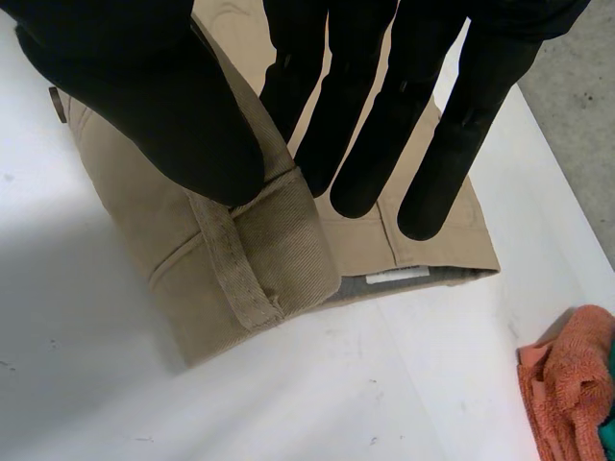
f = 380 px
Is the gap between the camera and the white label at (395, 276) smaller than 60 cm? Reply YES or NO.
Answer: YES
Is the gap between the camera and the point at (528, 263) smaller than 70 cm? Reply YES or NO.
Answer: YES
Is the gap between the camera and the point at (75, 206) smaller than 12 cm? Reply YES or NO.
Answer: NO
